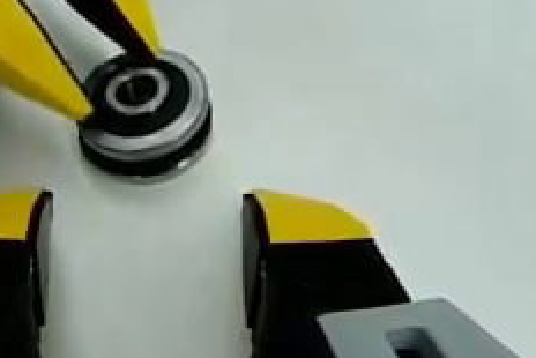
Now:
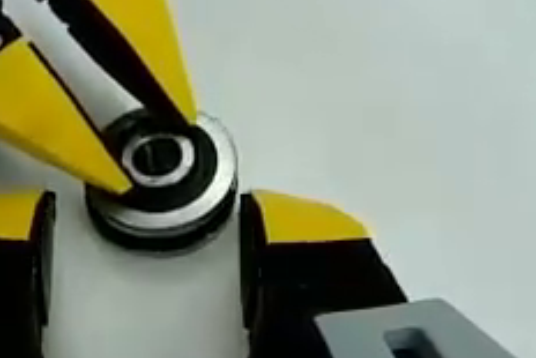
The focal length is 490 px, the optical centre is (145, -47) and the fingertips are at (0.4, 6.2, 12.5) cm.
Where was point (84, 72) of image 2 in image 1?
[63, 19]
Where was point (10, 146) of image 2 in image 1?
[2, 88]
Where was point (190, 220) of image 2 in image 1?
[167, 141]
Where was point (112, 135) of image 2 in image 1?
[96, 78]
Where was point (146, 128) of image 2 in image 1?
[126, 67]
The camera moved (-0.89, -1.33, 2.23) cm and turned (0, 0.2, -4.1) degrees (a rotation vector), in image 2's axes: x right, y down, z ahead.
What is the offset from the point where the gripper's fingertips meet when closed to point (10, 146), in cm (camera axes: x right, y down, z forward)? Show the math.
Same point in image 1: (2, 88)
Lens distortion: too large to triangulate
Estimated depth: about 15.3 cm
Right of the camera: about -4.6 cm
Down from the camera: about 6.6 cm
From the fingertips = (right, down, depth) - fingertips = (-4.6, 6.6, 15.3) - (0.4, 6.2, 12.5) = (-5.0, 0.4, 2.8) cm
Is that point where the fingertips would close? no
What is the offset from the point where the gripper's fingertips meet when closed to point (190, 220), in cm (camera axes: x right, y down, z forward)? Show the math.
Same point in image 1: (167, 141)
Lens distortion: too large to triangulate
Estimated depth: about 10.7 cm
Right of the camera: about 1.1 cm
Down from the camera: about 6.5 cm
From the fingertips = (right, down, depth) - fingertips = (1.1, 6.5, 10.7) - (0.4, 6.2, 12.5) = (0.7, 0.3, -1.8) cm
Is that point where the fingertips would close? yes
